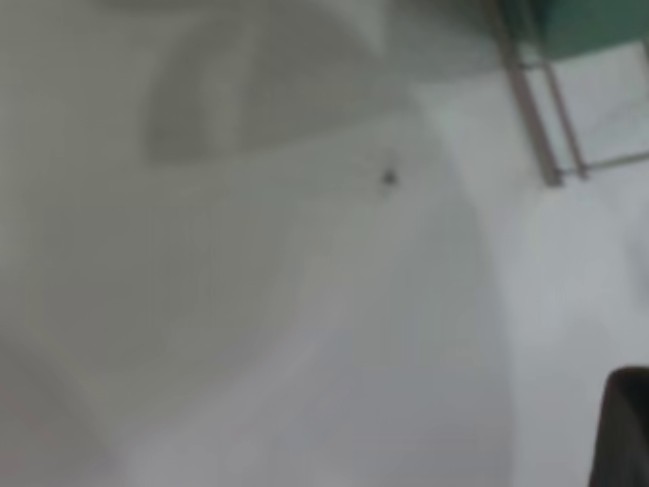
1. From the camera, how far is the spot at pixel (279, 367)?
around 288 mm
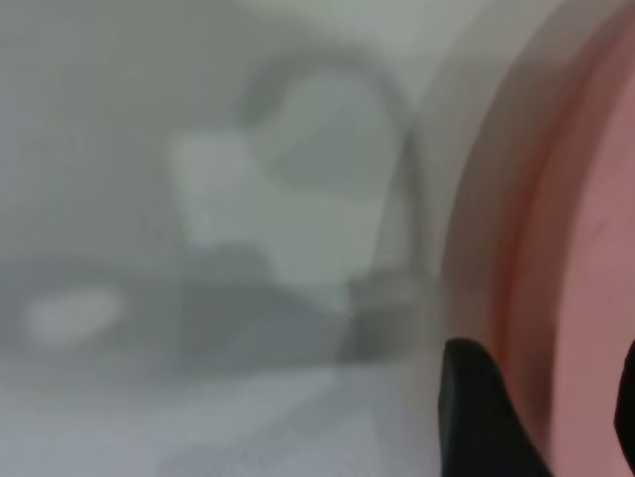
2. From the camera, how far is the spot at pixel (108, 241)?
around 111 mm
